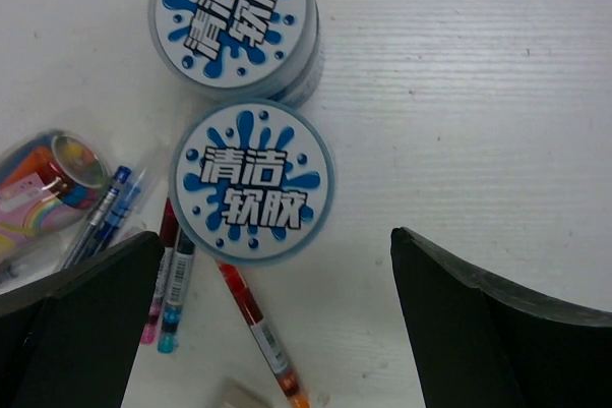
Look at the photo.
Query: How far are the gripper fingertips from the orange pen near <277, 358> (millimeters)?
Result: 96
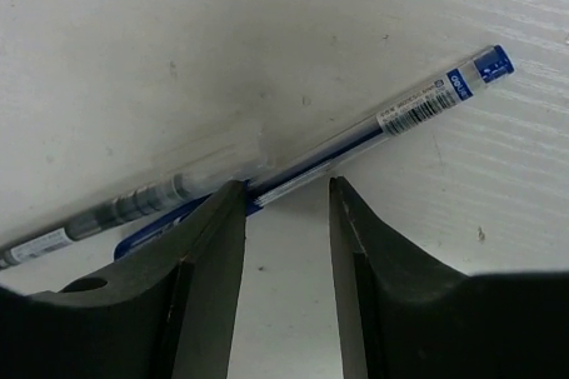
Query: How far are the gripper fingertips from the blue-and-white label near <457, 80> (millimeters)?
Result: 58
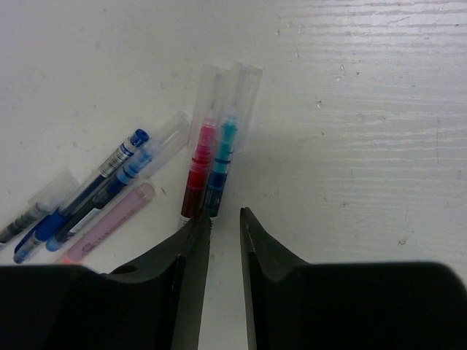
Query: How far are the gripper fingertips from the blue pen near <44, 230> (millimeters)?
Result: 133
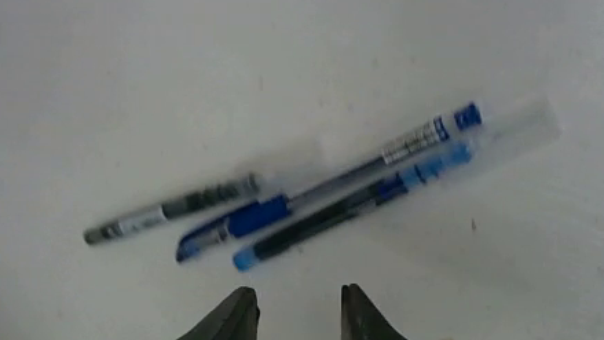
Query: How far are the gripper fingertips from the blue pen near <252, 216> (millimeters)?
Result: 87
